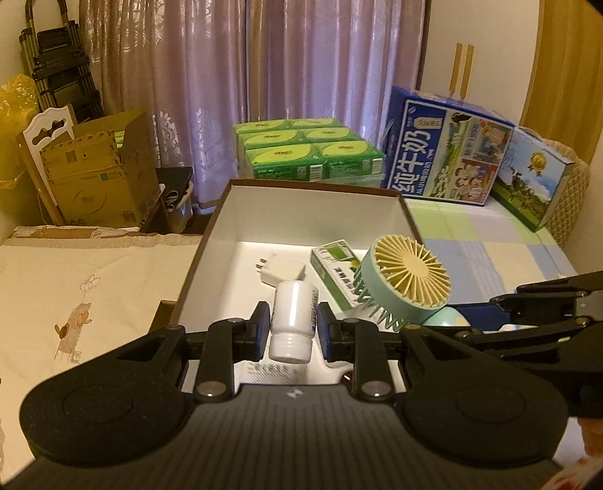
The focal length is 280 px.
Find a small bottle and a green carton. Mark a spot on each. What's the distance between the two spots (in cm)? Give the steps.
Small bottle: pixel (294, 312), depth ≈ 15.1 cm
Green carton: pixel (292, 162), depth ≈ 46.7 cm
Gap across the image ≈ 17.0 cm
Depth gap = 46.7 − 15.1 = 31.6 cm
Total distance = √(gap across the image² + depth gap²) = √(17.0² + 31.6²) = 35.9 cm
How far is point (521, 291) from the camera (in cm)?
14.3
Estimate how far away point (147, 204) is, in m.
1.01
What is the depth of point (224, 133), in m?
1.47
